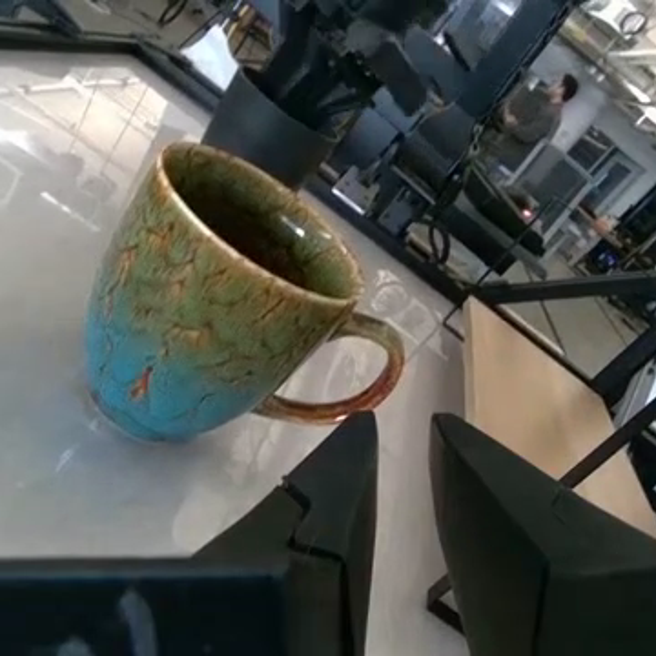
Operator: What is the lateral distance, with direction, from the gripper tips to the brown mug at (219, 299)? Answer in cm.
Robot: left by 5.9
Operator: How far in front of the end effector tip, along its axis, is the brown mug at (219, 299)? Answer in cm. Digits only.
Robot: 11.1
